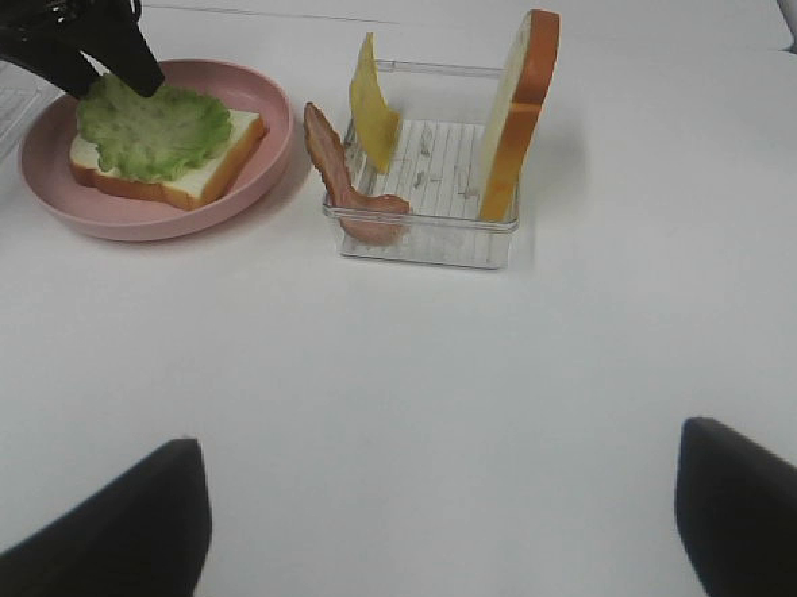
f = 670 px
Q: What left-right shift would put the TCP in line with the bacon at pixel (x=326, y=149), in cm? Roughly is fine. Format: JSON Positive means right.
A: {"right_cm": -6}
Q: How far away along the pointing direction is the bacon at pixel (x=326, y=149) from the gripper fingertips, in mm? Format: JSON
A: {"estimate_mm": 356}
